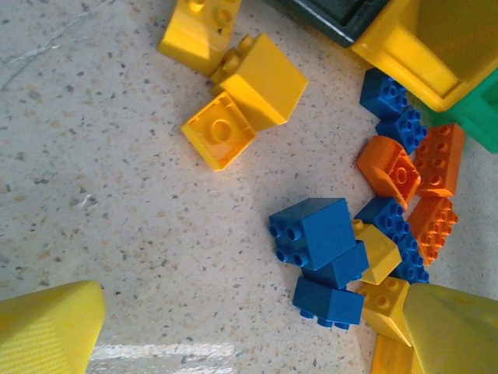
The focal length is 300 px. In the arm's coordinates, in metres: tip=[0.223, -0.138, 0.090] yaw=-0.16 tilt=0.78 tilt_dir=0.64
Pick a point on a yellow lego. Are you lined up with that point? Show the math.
Yellow lego: at (263, 82)
Going straight down, the gripper lands at: (168, 259)
Error right in the picture ≈ 0.037 m
Error up in the picture ≈ 0.092 m
Picture right, in the arm's axes = (cos(yaw), sin(yaw)) = (cos(-0.16), sin(-0.16)) = (0.987, -0.159)
Picture up, in the arm's axes = (-sin(yaw), cos(yaw)) = (0.159, 0.987)
Move = error right · picture right + error up · picture up = 0.037 · (0.987, -0.159) + 0.092 · (0.159, 0.987) = (0.051, 0.085) m
Goal = tip + move = (0.223, -0.138) + (0.051, 0.085) = (0.274, -0.053) m
Distance to move = √(0.051² + 0.085²) = 0.099 m
Lined up (within 0.02 m)? 0.099 ≥ 0.02, so no
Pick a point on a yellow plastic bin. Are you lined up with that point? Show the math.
Yellow plastic bin: at (419, 42)
Going straight down, the gripper lands at: (168, 259)
Error right in the picture ≈ 0.159 m
Error up in the picture ≈ 0.143 m
Picture right, in the arm's axes = (cos(yaw), sin(yaw)) = (cos(-0.16), sin(-0.16)) = (0.987, -0.159)
Picture up, in the arm's axes = (-sin(yaw), cos(yaw)) = (0.159, 0.987)
Move = error right · picture right + error up · picture up = 0.159 · (0.987, -0.159) + 0.143 · (0.159, 0.987) = (0.180, 0.116) m
Goal = tip + move = (0.223, -0.138) + (0.180, 0.116) = (0.403, -0.022) m
Distance to move = √(0.180² + 0.116²) = 0.214 m
Lined up (within 0.02 m)? 0.214 ≥ 0.02, so no
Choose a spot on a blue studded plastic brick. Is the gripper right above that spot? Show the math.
Blue studded plastic brick: at (312, 231)
Going straight down, the gripper lands at: (168, 259)
Error right in the picture ≈ 0.072 m
Error up in the picture ≈ 0.014 m
Picture right, in the arm's axes = (cos(yaw), sin(yaw)) = (cos(-0.16), sin(-0.16)) = (0.987, -0.159)
Picture up, in the arm's axes = (-sin(yaw), cos(yaw)) = (0.159, 0.987)
Move = error right · picture right + error up · picture up = 0.072 · (0.987, -0.159) + 0.014 · (0.159, 0.987) = (0.073, 0.002) m
Goal = tip + move = (0.223, -0.138) + (0.073, 0.002) = (0.296, -0.136) m
Distance to move = √(0.073² + 0.002²) = 0.073 m
Lined up (within 0.02 m)? 0.073 ≥ 0.02, so no
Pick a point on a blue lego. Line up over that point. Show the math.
Blue lego: at (384, 99)
Going straight down, the gripper lands at: (168, 259)
Error right in the picture ≈ 0.161 m
Error up in the picture ≈ 0.110 m
Picture right, in the arm's axes = (cos(yaw), sin(yaw)) = (cos(-0.16), sin(-0.16)) = (0.987, -0.159)
Picture up, in the arm's axes = (-sin(yaw), cos(yaw)) = (0.159, 0.987)
Move = error right · picture right + error up · picture up = 0.161 · (0.987, -0.159) + 0.110 · (0.159, 0.987) = (0.176, 0.083) m
Goal = tip + move = (0.223, -0.138) + (0.176, 0.083) = (0.399, -0.055) m
Distance to move = √(0.176² + 0.083²) = 0.195 m
Lined up to begin with (within 0.02 m)? 0.195 ≥ 0.02, so no
